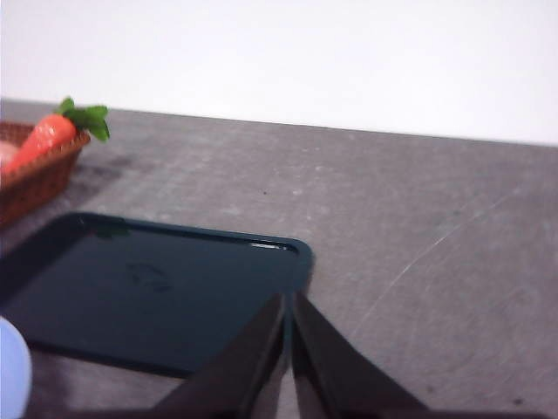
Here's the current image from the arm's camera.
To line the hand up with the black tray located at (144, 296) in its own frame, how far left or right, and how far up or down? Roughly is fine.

left 0.11 meters and down 0.11 meters

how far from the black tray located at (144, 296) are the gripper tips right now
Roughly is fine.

around 0.23 meters

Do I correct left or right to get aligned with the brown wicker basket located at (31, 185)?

left

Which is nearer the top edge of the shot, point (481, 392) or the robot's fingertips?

the robot's fingertips

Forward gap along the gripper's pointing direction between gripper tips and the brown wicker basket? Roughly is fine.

around 0.28 meters

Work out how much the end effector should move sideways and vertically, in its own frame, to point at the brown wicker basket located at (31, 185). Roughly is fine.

left 0.26 meters and down 0.05 meters

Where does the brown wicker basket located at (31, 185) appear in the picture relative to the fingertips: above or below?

above

